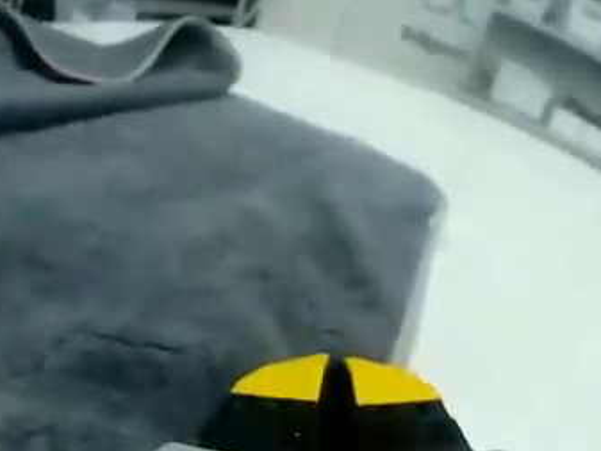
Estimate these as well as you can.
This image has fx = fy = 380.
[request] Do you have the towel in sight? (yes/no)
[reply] Yes.
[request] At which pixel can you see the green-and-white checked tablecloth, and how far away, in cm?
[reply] Not in frame.
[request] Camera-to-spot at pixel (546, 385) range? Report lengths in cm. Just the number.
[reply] 14.2
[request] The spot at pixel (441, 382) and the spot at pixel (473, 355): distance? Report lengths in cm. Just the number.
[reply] 2.8
